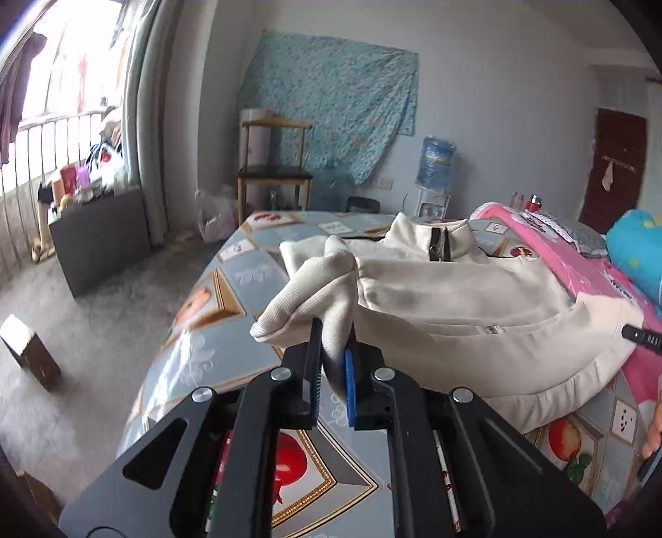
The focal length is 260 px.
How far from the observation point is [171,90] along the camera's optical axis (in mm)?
1048

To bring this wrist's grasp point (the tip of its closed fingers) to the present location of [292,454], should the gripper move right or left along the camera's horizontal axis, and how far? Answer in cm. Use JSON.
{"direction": "left", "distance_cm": 2.6}

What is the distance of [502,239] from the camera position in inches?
20.96

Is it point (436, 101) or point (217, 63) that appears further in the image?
point (436, 101)

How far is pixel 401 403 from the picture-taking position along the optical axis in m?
0.061

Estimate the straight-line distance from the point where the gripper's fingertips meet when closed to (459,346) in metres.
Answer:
0.147

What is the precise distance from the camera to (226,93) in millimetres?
1355

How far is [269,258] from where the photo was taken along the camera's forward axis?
364 mm

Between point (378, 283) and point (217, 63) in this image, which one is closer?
point (378, 283)

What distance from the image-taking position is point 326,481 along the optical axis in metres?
0.116

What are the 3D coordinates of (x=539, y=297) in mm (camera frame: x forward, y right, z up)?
(307, 335, -55)

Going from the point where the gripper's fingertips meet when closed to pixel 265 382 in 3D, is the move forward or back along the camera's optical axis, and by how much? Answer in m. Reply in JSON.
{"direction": "back", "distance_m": 0.061}

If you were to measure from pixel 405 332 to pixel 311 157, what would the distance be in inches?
72.75

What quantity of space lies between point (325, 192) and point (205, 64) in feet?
4.041

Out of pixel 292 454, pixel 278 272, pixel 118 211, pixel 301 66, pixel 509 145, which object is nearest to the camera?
pixel 292 454

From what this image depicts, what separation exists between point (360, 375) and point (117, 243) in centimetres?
139.1

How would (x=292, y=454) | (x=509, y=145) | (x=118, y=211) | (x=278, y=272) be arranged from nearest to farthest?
(x=292, y=454) → (x=278, y=272) → (x=118, y=211) → (x=509, y=145)

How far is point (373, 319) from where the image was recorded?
0.183 m

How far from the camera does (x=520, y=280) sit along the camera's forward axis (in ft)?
1.152

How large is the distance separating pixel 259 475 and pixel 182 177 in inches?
67.02

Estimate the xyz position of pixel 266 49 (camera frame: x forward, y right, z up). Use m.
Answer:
(1.370, -0.502, 1.627)

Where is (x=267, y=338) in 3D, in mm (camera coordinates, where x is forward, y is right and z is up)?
(112, -31, -35)

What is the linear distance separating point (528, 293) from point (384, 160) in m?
1.730

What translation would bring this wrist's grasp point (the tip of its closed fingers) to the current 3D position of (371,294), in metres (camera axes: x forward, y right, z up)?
(0.144, 0.043, 0.001)

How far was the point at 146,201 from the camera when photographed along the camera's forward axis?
108.9 cm

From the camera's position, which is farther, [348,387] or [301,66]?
[301,66]

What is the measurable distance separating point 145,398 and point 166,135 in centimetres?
165.5
